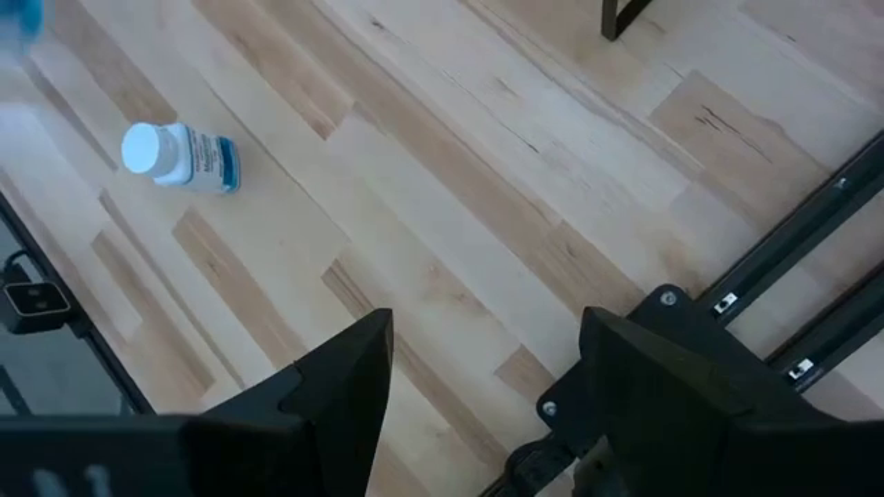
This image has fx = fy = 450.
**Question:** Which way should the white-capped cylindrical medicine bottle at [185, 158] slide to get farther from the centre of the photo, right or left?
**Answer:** left

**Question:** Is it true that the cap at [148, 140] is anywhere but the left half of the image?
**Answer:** no

